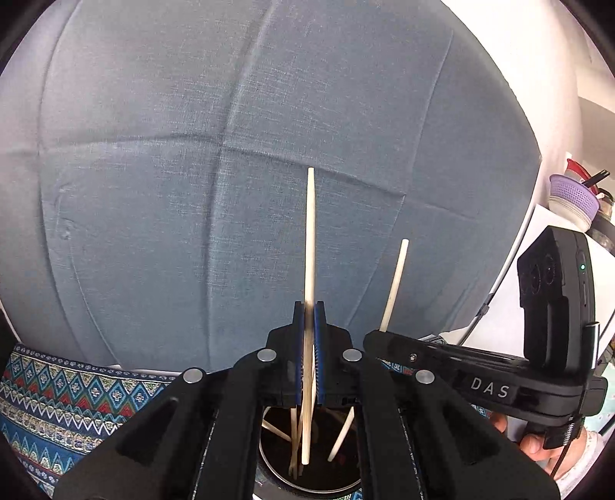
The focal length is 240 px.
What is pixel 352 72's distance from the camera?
0.523ft

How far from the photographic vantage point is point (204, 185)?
0.555 ft

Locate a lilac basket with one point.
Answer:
(573,200)

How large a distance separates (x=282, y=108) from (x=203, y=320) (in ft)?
0.716

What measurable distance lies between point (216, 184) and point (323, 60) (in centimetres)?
13.6

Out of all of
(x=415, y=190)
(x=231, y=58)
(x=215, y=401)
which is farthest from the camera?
(x=415, y=190)

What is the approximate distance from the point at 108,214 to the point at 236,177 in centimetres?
11.9

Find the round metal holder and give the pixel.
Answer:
(277, 467)

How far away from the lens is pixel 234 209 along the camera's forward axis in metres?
0.186

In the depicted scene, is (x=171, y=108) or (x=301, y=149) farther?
(x=301, y=149)

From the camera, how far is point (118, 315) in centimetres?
19.3

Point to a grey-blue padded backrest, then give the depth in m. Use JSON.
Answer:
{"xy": [231, 154], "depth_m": 0.165}

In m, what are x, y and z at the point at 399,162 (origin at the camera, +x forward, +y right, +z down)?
(0.215, 0.094, -0.090)

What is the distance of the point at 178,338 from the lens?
23.2 centimetres

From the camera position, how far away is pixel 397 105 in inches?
7.33

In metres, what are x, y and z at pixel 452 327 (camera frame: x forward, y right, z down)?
(0.463, 0.345, 0.177)

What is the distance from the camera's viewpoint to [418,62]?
0.171 m

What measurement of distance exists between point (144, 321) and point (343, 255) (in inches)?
9.05

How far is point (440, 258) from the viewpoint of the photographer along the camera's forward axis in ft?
1.014

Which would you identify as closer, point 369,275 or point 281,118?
point 281,118

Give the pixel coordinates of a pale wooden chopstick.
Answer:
(309, 239)
